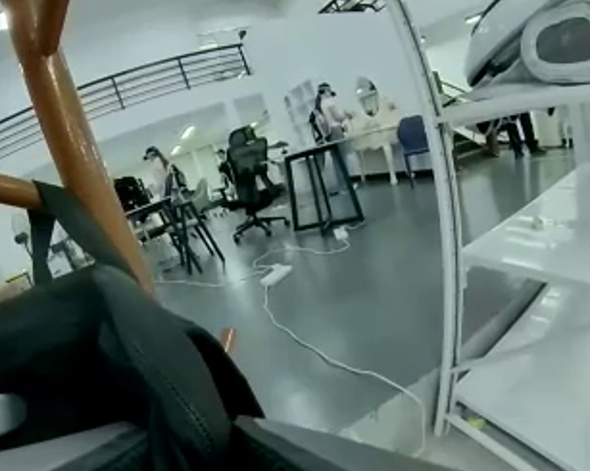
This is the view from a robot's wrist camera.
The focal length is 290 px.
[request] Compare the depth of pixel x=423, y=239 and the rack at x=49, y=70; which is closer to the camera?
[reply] The nearer one is the rack at x=49, y=70.
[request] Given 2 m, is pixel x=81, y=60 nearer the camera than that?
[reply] no
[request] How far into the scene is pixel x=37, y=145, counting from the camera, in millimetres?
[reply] 3869 mm from the camera.
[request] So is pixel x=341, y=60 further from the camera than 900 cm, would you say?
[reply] no
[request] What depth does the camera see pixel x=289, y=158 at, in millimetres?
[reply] Estimated at 2546 mm.
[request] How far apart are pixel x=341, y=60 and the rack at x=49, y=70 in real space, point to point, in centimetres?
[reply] roughly 498.9 cm
